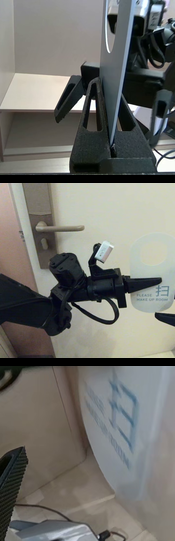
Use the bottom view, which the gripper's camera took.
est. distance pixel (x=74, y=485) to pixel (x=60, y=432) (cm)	27.4
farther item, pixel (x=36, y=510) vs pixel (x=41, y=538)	pixel (x=36, y=510)
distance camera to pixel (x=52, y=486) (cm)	112.8
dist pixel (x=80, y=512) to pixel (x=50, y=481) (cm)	22.4
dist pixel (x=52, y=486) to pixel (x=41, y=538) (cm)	43.2
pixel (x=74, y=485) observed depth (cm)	111.7
